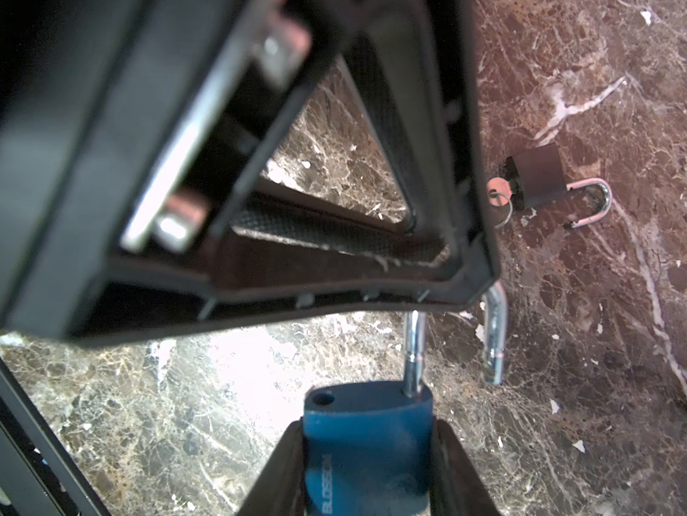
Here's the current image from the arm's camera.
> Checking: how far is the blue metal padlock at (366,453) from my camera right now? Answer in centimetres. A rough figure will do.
8
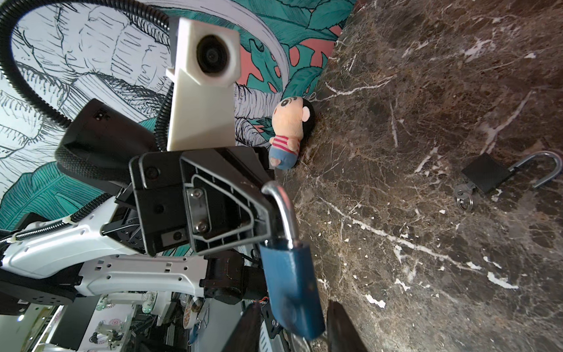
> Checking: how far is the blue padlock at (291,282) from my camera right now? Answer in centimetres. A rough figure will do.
9
